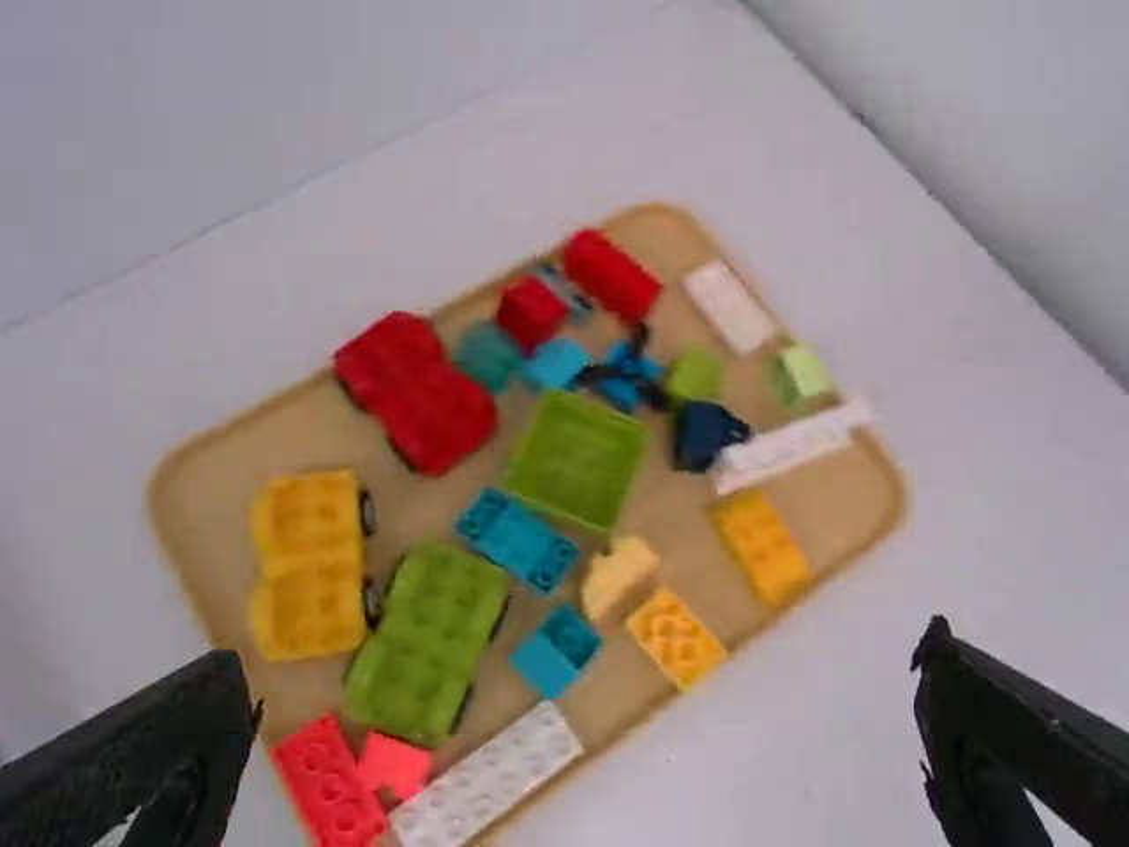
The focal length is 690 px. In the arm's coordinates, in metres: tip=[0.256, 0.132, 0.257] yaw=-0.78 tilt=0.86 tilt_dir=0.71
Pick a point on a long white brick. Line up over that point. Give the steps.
Long white brick: pixel (489, 775)
Spot straight below the gripper: (531, 711)
Offset right in the image ≈ -0.020 m
Offset up in the image ≈ -0.030 m
Image right, in the arm's axes = (cos(yaw), sin(yaw)) = (cos(-0.78), sin(-0.78)) = (0.711, -0.703)
Image up, in the arm's axes = (-sin(yaw), cos(yaw)) = (0.703, 0.711)
Move = offset right × image right + offset up × image up = -0.020 × (0.711, -0.703) + (-0.030) × (0.703, 0.711) = (-0.035, -0.007) m
Goal = tip + move = (0.256, 0.132) + (-0.035, -0.007) = (0.221, 0.125) m
Length of the move = √((-0.035)² + (-0.007)²) = 0.036 m
Lined up before moving (within 0.02 m)? 0.036 ≥ 0.02, so no
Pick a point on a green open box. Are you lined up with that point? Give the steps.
Green open box: pixel (577, 459)
Spot straight below the gripper: (531, 711)
Offset right in the image ≈ 0.023 m
Offset up in the image ≈ 0.131 m
Image right, in the arm's axes = (cos(yaw), sin(yaw)) = (cos(-0.78), sin(-0.78)) = (0.711, -0.703)
Image up, in the arm's axes = (-sin(yaw), cos(yaw)) = (0.703, 0.711)
Move = offset right × image right + offset up × image up = 0.023 × (0.711, -0.703) + 0.131 × (0.703, 0.711) = (0.108, 0.077) m
Goal = tip + move = (0.256, 0.132) + (0.108, 0.077) = (0.364, 0.209) m
Length of the move = √(0.108² + 0.077²) = 0.133 m
Lined up (within 0.02 m)? 0.133 ≥ 0.02, so no
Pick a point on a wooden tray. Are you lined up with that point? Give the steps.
Wooden tray: pixel (203, 449)
Spot straight below the gripper: (531, 711)
Offset right in the image ≈ -0.190 m
Offset up in the image ≈ 0.140 m
Image right, in the arm's axes = (cos(yaw), sin(yaw)) = (cos(-0.78), sin(-0.78)) = (0.711, -0.703)
Image up, in the arm's axes = (-sin(yaw), cos(yaw)) = (0.703, 0.711)
Move = offset right × image right + offset up × image up = -0.190 × (0.711, -0.703) + 0.140 × (0.703, 0.711) = (-0.037, 0.233) m
Goal = tip + move = (0.256, 0.132) + (-0.037, 0.233) = (0.219, 0.365) m
Length of the move = √((-0.037)² + 0.233²) = 0.236 m
Lined up (within 0.02 m)? 0.236 ≥ 0.02, so no
